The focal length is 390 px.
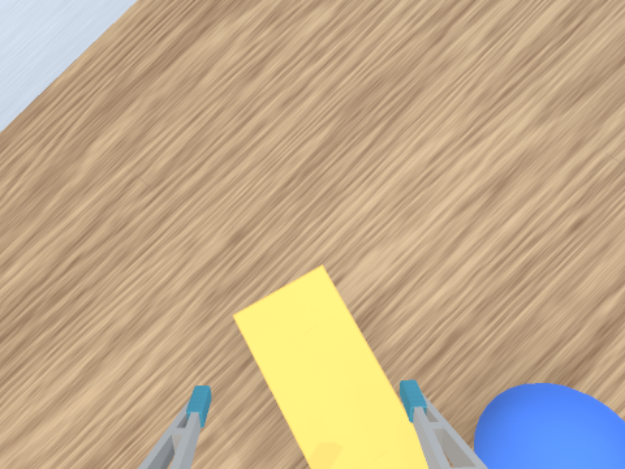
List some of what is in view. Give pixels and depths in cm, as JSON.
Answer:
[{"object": "ball", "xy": [555, 431], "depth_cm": 16.4}, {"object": "box", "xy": [328, 379], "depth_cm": 20.5}]

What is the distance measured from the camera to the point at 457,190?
0.237m

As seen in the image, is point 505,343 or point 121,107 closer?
point 505,343

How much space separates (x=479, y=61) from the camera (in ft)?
0.815

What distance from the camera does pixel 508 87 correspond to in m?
0.245

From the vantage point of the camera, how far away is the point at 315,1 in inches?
10.19

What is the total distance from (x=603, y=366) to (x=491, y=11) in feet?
0.708

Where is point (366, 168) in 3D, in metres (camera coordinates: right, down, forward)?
(0.032, -0.040, 0.241)

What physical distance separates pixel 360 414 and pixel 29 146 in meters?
0.266

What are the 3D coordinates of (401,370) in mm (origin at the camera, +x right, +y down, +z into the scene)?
(49, 76, 224)

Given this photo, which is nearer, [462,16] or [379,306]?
[379,306]

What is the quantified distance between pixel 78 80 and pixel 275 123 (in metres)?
0.140

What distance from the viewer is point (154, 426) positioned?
22.4cm

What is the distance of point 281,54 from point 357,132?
0.072m

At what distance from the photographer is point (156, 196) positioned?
0.244 meters

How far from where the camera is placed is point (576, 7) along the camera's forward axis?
0.824 ft

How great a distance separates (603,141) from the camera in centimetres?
23.9
